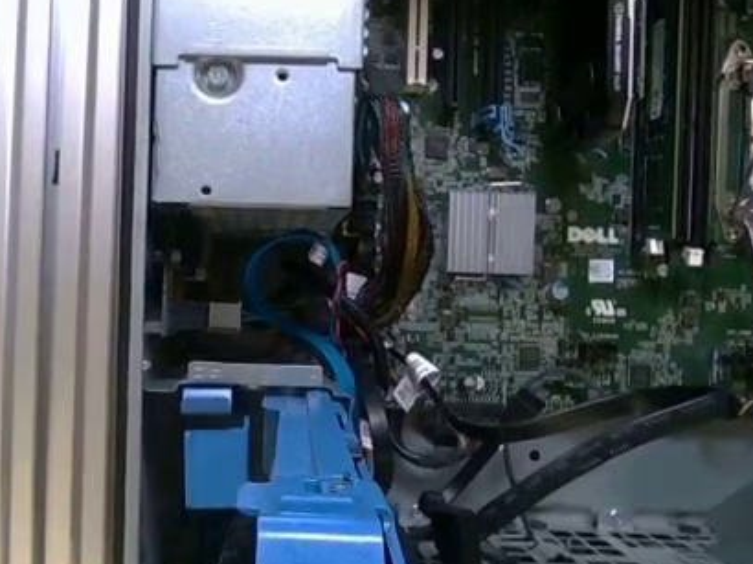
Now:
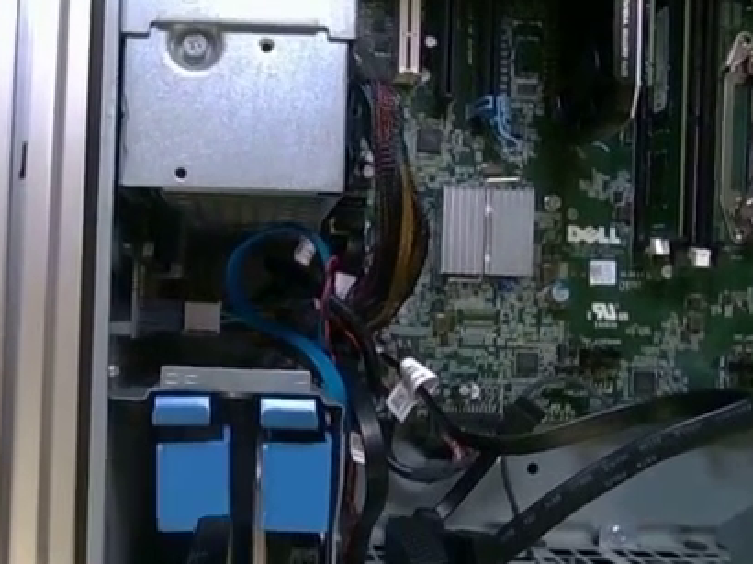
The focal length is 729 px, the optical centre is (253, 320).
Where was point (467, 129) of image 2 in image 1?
[472, 136]
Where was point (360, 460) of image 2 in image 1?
[369, 446]
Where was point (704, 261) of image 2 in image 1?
[697, 260]
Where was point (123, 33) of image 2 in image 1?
[155, 66]
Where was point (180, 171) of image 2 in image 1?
[205, 189]
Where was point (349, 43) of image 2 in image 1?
[357, 71]
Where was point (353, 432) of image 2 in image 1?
[362, 421]
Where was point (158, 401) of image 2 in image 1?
[186, 393]
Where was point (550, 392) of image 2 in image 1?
[551, 383]
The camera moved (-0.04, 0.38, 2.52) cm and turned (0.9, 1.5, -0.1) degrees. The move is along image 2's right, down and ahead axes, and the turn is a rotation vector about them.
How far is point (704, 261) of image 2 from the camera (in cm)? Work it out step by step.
Same point in image 1: (697, 260)
Lens distortion: small
With the camera's turn undone = (697, 260) rotated by (-0.9, -1.5, 0.1) degrees = (671, 273)
Disparity in x = 671 - 704 = -33 px
Pixels from centre = 671 - 253 = 418 px
Depth = (focal length * move right - pixels from centre * move ahead) / disparity = (729 * (-0.04) - 418 * 2.52) / (-33) = (-29.16 - 1053.36) / (-33) = -1082.52 / (-33) = 32.8 cm
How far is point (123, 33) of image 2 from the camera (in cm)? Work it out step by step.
Same point in image 1: (155, 66)
Lens distortion: small
With the camera's turn undone = (155, 66) rotated by (-0.9, -1.5, 0.1) degrees = (137, 78)
Disparity in y = 78 - 33 = 45 px
Pixels from centre = 78 - 320 = -242 px
Depth = (focal length * move down - pixels from centre * move ahead) / disparity = (729 * 0.38 - (-242) * 2.52) / 45 = (277.02 - (-609.84)) / 45 = 886.86 / 45 = 19.7 cm
